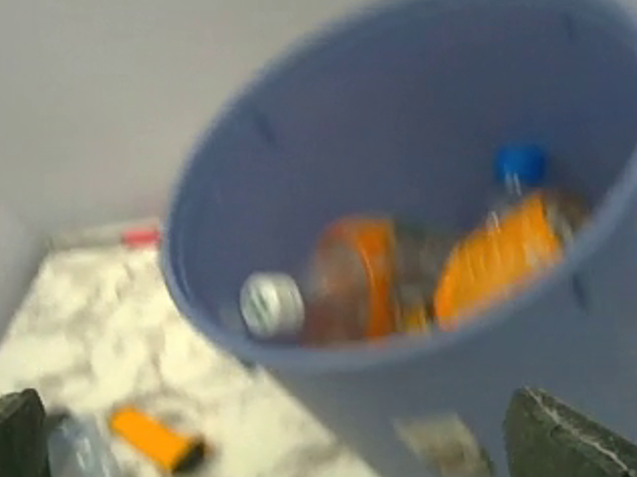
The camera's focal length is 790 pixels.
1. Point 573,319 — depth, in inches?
The range from the camera to point 573,319 is 12.2 inches.
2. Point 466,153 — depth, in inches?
The range from the camera to point 466,153 is 19.7 inches.
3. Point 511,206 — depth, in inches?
The range from the camera to point 511,206 is 18.7 inches.
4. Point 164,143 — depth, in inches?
The range from the camera to point 164,143 is 32.6 inches.
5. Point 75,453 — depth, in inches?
The range from the camera to point 75,453 is 27.2 inches.
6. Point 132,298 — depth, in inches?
The range from the camera to point 132,298 is 33.3 inches.
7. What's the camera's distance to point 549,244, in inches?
From where the picture was taken, point 549,244 is about 15.1 inches away.
